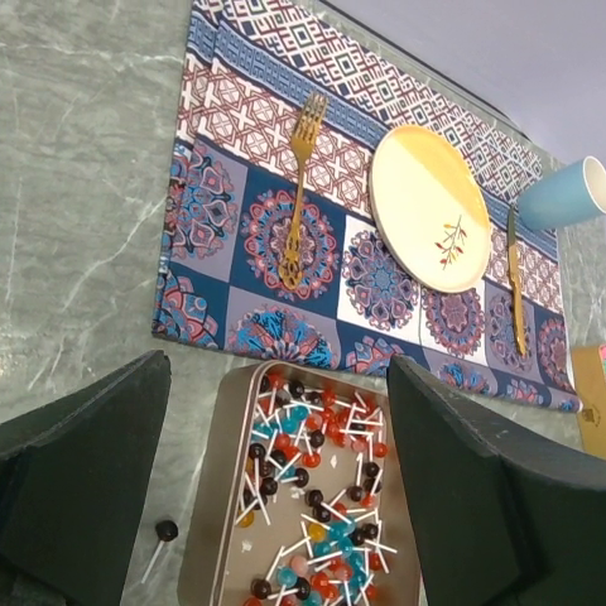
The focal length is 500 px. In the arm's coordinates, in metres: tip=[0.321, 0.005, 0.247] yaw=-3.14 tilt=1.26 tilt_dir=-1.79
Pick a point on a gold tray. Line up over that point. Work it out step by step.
Gold tray: pixel (219, 542)
Going straight down, the gripper lands at: (93, 416)
Error right in the image ≈ 0.078 m
Error up in the image ≈ -0.078 m
Image right, in the arm's axes = (cos(yaw), sin(yaw)) = (cos(-3.14), sin(-3.14)) = (-1.000, -0.002)
Image up, in the arm's axes = (-sin(yaw), cos(yaw)) = (0.002, -1.000)
Move = error right × image right + error up × image up = 0.078 × (-1.000, -0.002) + (-0.078) × (0.002, -1.000) = (-0.078, 0.078) m
Target = tip + move = (0.321, 0.005) + (-0.078, 0.078) = (0.243, 0.083) m
Distance to move = √((-0.078)² + 0.078²) = 0.110 m
Lined up before moving (within 0.02 m)? 0.110 ≥ 0.02, so no
